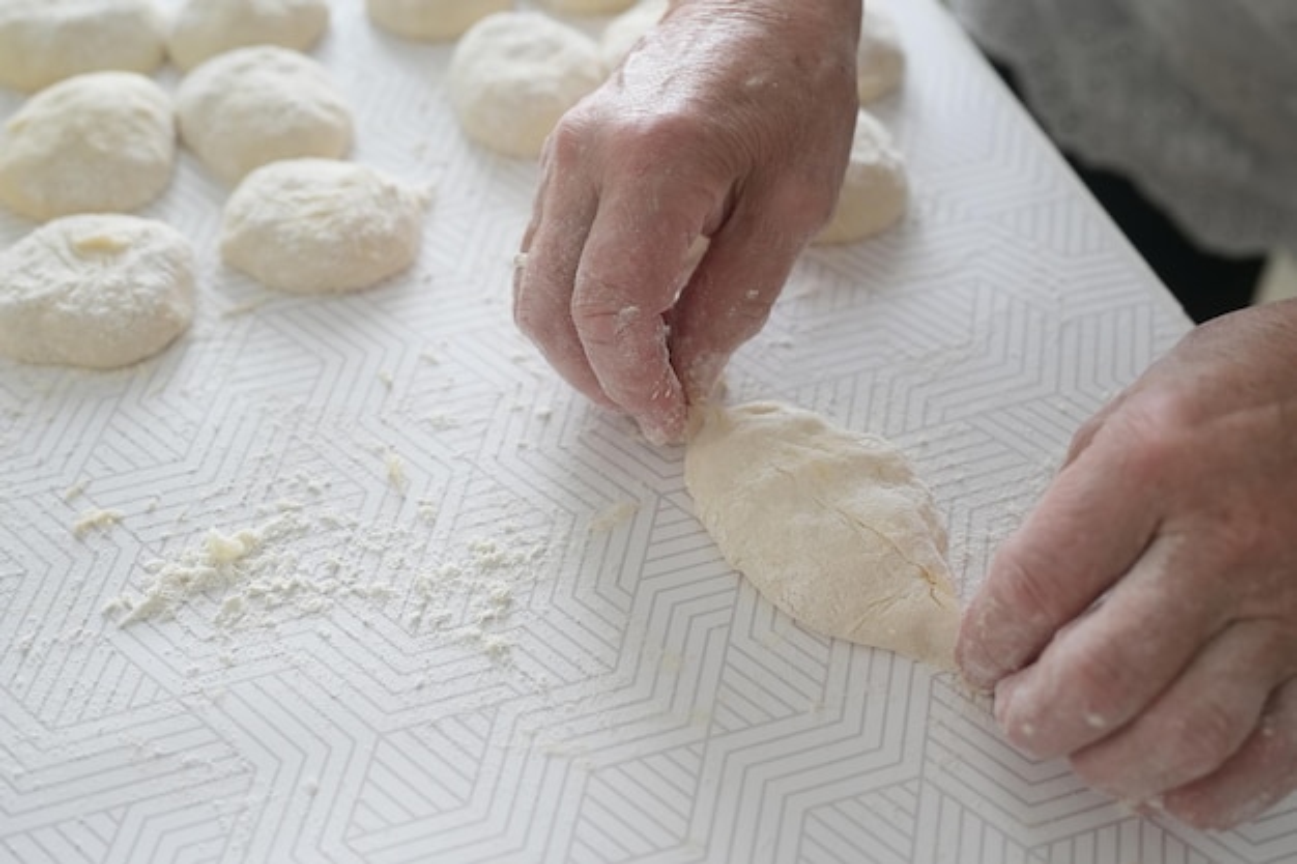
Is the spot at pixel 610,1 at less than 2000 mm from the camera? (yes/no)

Yes.

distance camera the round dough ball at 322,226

It's about 743 mm away.

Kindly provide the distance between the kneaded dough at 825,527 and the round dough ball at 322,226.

219 mm

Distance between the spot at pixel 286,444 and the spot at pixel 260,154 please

I get 142 mm.

